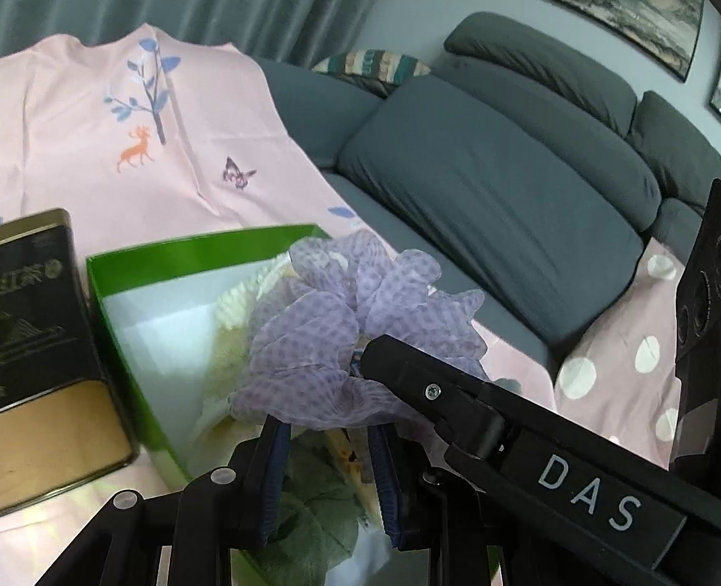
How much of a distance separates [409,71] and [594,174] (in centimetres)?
57.0

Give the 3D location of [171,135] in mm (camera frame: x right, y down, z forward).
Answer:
(-264, -236, 387)

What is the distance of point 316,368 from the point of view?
0.106 metres

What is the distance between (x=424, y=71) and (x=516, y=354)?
83.6 centimetres

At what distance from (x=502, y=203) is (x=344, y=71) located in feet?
1.981

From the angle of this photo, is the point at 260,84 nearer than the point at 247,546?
No

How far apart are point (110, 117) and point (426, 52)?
1.064m

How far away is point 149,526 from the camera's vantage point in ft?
0.173

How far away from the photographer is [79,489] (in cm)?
10.9

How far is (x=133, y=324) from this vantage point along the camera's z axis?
7.96 inches

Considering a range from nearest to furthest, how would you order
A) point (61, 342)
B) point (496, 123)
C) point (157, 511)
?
point (157, 511), point (61, 342), point (496, 123)

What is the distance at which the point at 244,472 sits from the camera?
73 mm

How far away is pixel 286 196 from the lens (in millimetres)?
470

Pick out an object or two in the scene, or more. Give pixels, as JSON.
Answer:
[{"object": "purple mesh scrunchie", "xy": [350, 331]}]

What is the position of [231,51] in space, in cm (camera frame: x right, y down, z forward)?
(-24.6, -51.2, 52.0)

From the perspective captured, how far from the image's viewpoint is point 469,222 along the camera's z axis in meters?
0.587

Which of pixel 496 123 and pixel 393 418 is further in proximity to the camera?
pixel 496 123

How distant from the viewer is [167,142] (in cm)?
38.3
